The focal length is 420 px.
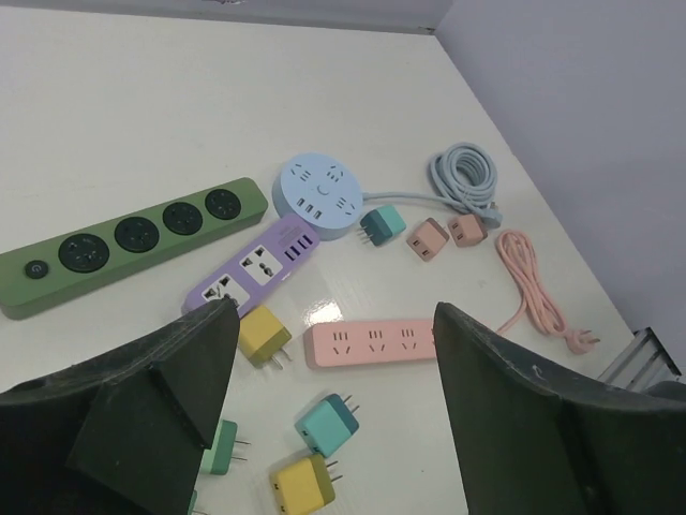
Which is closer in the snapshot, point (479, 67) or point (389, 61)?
point (389, 61)

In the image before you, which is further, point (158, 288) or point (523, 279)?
point (523, 279)

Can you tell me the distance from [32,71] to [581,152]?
32.10 inches

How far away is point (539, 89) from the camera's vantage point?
2.557ft

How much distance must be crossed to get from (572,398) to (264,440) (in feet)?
1.185

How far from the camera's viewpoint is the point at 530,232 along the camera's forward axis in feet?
2.348

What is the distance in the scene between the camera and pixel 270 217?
0.484 meters

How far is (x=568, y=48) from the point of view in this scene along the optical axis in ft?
2.380

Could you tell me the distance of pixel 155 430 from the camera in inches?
3.43

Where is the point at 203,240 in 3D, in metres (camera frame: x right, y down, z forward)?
(-0.144, -0.021, 0.418)

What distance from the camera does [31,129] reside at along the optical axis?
40.2 cm

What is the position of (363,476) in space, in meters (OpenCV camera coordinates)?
(0.016, 0.209, 0.405)

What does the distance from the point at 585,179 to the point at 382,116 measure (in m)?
0.400

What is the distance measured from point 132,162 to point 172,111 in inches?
3.52

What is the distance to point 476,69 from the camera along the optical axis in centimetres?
86.5

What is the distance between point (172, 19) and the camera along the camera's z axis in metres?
0.548

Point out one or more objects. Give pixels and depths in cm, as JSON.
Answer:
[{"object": "pink strip", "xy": [370, 343], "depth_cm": 43.9}, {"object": "purple strip", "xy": [255, 269], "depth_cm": 41.4}, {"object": "table", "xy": [108, 87], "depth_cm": 46.1}]

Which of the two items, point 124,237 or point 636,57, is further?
point 636,57
